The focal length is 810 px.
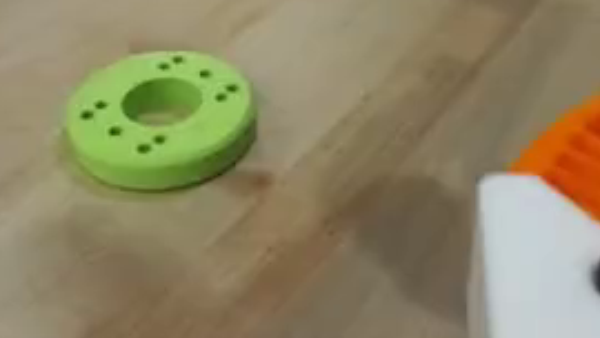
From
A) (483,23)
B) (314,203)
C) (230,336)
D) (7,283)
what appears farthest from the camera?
(483,23)

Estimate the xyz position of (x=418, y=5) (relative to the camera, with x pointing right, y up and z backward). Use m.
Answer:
(0.077, 0.106, -0.518)

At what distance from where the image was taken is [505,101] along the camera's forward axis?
44.7cm

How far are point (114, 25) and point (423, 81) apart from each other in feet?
0.62

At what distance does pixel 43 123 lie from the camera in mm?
440

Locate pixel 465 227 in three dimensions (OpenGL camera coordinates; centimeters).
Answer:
(7.8, -2.8, -37.9)

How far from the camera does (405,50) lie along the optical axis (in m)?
0.48

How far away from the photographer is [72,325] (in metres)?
0.35

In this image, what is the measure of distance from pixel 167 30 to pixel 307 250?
19.2 centimetres

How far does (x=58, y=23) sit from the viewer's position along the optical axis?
0.51 metres

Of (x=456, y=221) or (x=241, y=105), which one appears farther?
(x=241, y=105)

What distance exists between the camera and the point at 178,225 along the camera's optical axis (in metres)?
0.39

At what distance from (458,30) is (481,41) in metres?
0.02

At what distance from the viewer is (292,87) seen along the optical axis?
458 mm

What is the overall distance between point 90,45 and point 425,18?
20.0cm

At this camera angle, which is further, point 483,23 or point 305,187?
point 483,23

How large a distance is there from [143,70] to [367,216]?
0.473 feet

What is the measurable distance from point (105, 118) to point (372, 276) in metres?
0.15

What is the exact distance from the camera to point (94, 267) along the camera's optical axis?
1.217 ft

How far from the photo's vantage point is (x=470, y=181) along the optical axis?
401 millimetres

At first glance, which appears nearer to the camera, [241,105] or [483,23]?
[241,105]

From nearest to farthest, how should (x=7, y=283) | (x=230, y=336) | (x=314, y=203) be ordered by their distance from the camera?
1. (x=230, y=336)
2. (x=7, y=283)
3. (x=314, y=203)

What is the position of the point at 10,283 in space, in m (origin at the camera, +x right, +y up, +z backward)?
(-0.117, -0.046, -0.367)
